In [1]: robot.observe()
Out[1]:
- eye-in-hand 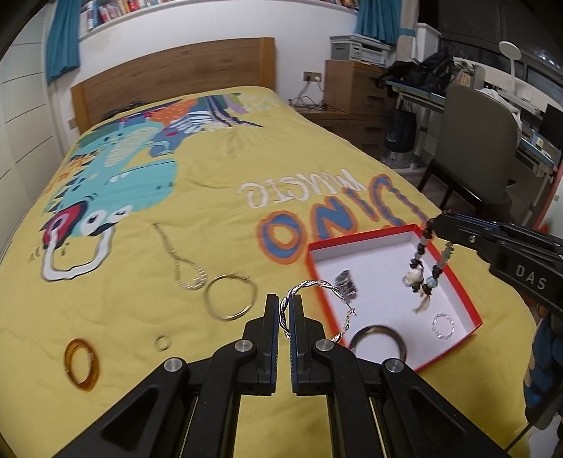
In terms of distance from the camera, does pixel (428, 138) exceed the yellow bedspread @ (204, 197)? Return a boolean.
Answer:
true
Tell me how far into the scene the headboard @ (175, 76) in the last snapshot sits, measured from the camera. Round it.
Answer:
118 centimeters
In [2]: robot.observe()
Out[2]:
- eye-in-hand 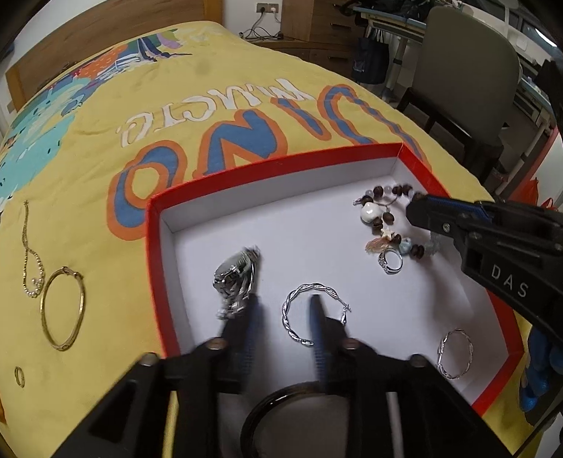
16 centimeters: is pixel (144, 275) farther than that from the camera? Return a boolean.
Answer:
false
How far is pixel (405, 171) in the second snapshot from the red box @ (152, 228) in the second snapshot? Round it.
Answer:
20 centimeters
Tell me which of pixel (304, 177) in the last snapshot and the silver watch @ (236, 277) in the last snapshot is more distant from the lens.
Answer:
pixel (304, 177) in the last snapshot
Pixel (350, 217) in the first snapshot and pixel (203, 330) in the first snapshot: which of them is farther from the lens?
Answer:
pixel (350, 217) in the first snapshot
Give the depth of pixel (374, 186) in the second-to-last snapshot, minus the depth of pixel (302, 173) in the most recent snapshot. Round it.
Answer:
34 centimeters
